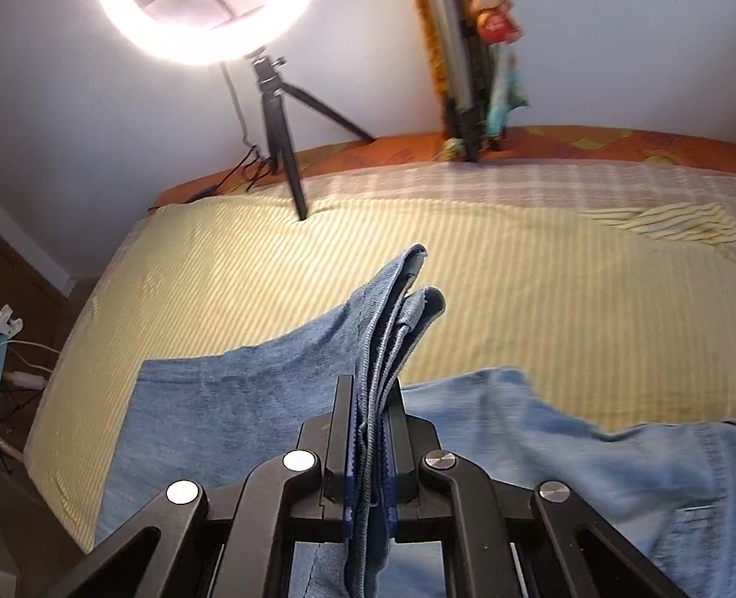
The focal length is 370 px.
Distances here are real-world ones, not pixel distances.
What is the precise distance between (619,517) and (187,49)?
0.565 m

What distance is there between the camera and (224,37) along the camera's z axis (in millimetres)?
312

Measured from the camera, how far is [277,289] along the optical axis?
14.93 inches

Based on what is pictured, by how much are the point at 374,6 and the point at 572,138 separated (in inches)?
11.53

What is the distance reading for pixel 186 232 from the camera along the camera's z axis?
524 millimetres

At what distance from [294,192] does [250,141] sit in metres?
0.180

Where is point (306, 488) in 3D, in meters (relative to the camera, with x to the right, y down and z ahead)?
(-0.013, 0.041, 0.073)

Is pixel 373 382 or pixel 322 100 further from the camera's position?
pixel 322 100

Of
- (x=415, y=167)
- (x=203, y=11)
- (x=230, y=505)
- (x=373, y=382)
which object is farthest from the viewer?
(x=415, y=167)

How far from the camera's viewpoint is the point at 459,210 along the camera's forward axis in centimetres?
37.1

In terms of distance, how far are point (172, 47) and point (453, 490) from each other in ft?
1.559

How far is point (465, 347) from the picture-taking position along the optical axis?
28.2cm

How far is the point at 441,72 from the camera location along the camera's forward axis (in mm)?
385

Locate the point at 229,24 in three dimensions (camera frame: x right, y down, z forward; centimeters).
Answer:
(-14.7, -29.4, 30.2)

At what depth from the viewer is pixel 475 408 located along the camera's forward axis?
0.242m

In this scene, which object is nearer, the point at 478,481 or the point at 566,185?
the point at 478,481

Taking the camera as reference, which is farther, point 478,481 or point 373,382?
point 373,382

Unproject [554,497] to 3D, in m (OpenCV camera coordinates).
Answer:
(0.039, 0.041, 0.063)

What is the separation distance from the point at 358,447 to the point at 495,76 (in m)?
0.391

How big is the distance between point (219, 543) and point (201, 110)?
0.615 meters

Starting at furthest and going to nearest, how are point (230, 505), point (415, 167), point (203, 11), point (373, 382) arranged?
1. point (415, 167)
2. point (203, 11)
3. point (373, 382)
4. point (230, 505)

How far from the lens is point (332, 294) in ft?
1.162

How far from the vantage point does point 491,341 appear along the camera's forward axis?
0.278 m
